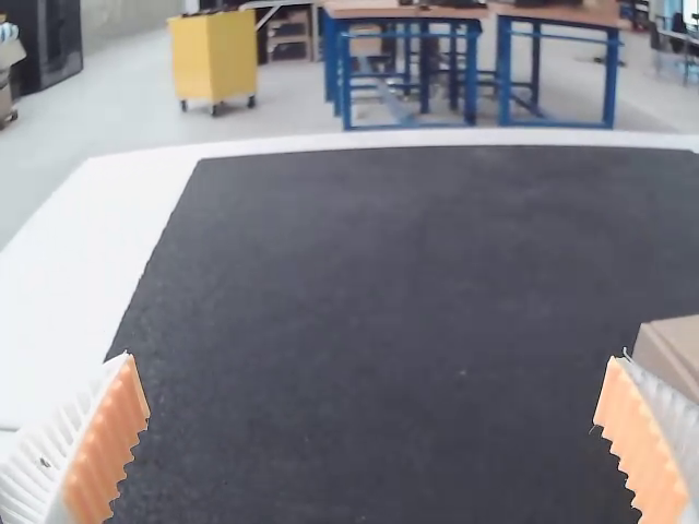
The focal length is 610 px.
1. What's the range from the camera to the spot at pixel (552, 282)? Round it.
0.57 m
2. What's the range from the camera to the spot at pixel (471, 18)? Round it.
2.92 m
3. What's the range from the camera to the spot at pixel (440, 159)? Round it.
0.92 m
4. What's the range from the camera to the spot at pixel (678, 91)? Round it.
5.83 m
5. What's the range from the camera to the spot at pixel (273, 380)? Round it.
0.44 m
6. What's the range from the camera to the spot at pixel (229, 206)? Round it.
0.76 m
